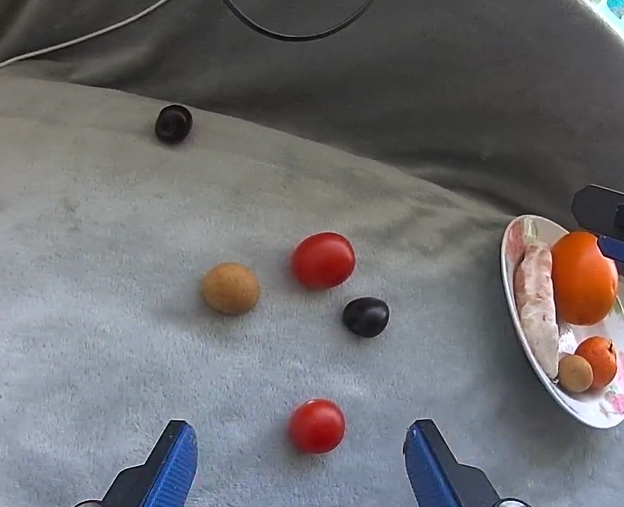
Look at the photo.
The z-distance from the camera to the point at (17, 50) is 248 millimeters.
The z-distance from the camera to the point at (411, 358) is 237 millimeters.
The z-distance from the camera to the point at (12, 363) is 153 millimeters.
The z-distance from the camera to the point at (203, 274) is 216 millimeters.
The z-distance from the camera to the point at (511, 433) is 235 millimeters.
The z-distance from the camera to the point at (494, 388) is 249 millimeters.
